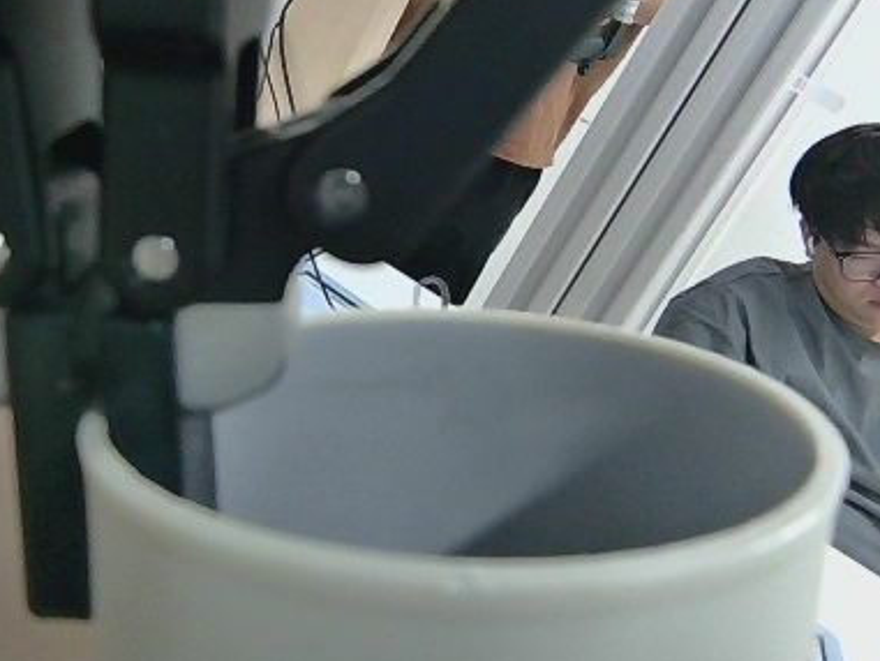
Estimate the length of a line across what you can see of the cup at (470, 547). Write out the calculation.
Actual size ~ 6.9 cm
Endpoints: (91, 547), (825, 547)
Size in the image = 825 - 91 = 734 px
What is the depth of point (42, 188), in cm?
10.7
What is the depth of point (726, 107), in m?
0.464
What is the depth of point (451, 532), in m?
0.165
